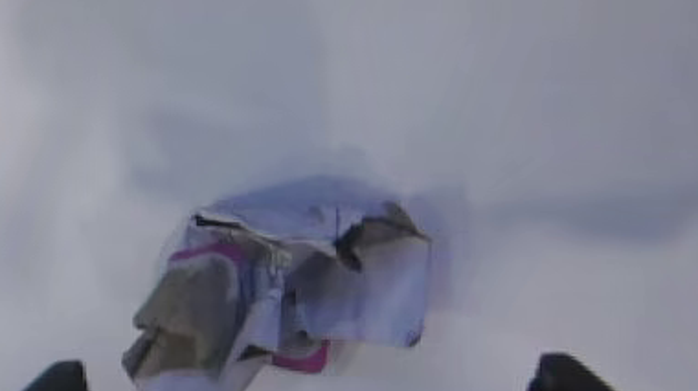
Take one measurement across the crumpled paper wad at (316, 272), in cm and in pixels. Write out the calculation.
Physical span ≈ 6.5 cm
Edges: (122, 361), (433, 220)
Span in pixels = √((433 - 122)² + (361 - 220)²) = 341 px
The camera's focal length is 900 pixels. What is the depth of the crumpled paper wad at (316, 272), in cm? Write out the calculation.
Distance from the camera = focal length · physical span / span in pixels = 900 · 6.5 / 341 = 17.2 cm
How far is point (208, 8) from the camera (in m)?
0.17
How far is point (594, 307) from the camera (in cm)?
17.4
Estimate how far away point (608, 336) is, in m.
0.17
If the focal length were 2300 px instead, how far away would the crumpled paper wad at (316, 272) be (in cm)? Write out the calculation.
Distance from the camera = focal length · physical span / span in pixels = 2300 · 6.5 / 341 = 43.8 cm
